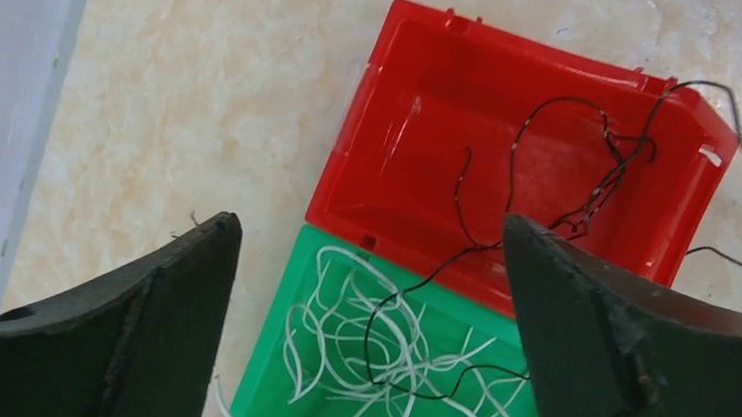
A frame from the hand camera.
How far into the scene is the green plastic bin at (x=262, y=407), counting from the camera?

245 mm

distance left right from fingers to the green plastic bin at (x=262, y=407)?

left: 55 mm

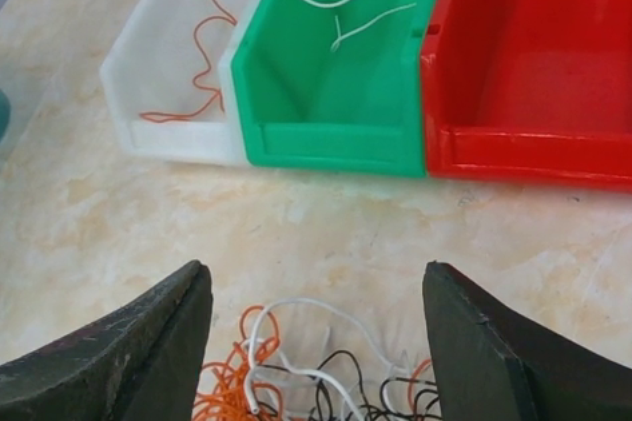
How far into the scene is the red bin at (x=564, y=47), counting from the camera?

354 mm

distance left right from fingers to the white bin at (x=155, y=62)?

left: 132 mm

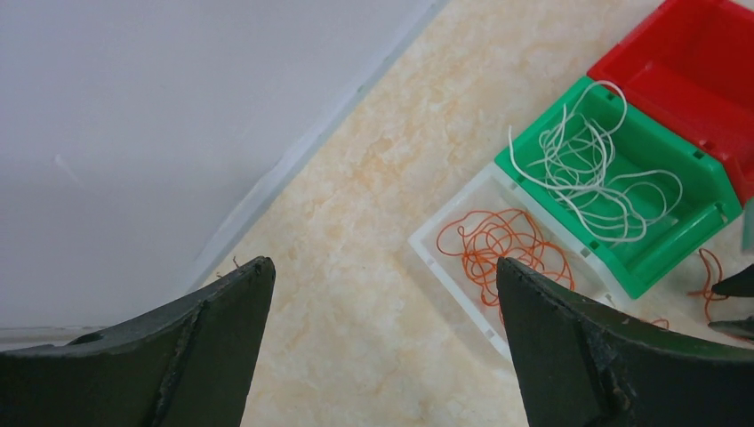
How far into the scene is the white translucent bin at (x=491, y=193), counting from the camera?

407 mm

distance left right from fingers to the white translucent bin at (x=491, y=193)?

right: 114 mm

